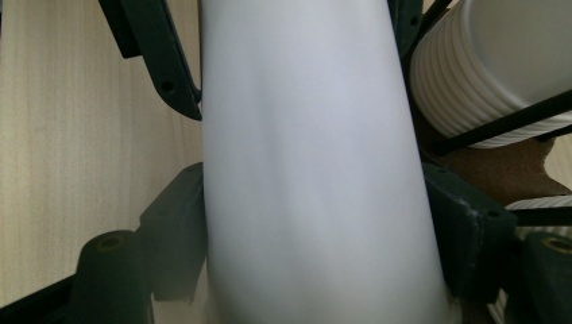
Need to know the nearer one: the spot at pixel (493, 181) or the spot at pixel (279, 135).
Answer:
The spot at pixel (279, 135).
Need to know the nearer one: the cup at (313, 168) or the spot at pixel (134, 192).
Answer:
The cup at (313, 168).
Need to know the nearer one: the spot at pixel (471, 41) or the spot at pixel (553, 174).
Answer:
The spot at pixel (471, 41).
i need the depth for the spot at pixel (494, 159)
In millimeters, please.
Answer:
159 millimetres.
